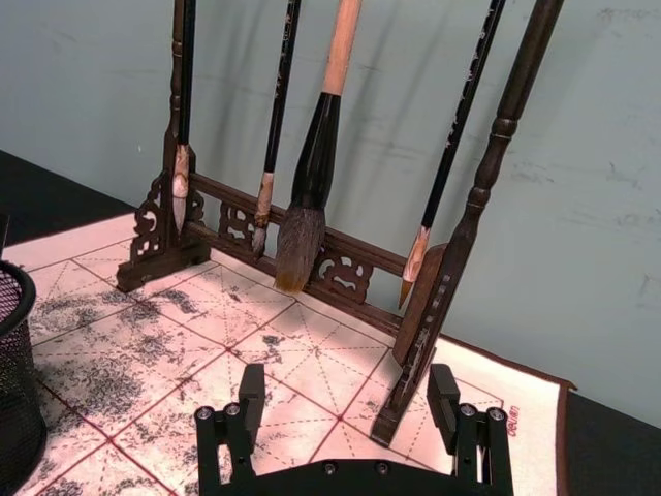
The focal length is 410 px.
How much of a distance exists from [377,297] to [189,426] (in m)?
0.214

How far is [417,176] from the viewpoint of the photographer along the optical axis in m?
0.368

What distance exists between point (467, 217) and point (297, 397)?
0.553 feet

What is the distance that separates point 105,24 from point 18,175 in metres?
0.227

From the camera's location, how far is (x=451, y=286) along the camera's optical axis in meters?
0.257

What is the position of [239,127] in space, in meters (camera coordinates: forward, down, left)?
(0.441, -0.132, 0.100)

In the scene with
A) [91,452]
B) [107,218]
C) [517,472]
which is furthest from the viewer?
[107,218]

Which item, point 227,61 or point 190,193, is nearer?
point 190,193

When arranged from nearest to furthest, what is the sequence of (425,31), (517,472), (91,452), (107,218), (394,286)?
(91,452), (517,472), (425,31), (394,286), (107,218)

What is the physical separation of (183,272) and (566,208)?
35.0 centimetres

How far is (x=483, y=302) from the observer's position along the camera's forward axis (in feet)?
1.213

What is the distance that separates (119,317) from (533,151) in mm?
358

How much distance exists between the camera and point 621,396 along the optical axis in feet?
1.124

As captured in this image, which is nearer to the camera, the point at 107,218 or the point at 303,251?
the point at 303,251

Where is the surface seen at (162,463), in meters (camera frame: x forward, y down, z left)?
(0.226, 0.120, 0.095)

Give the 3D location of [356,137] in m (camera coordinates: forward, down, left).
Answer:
(0.382, -0.105, -0.024)

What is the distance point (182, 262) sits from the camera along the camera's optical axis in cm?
40.2

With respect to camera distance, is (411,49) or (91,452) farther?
(411,49)

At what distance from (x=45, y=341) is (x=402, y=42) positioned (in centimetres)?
36.2

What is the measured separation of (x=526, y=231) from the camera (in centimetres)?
34.1

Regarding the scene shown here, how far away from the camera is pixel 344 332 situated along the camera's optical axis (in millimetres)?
365

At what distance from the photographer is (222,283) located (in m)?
0.398

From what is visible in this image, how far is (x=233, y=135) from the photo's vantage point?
0.446 meters
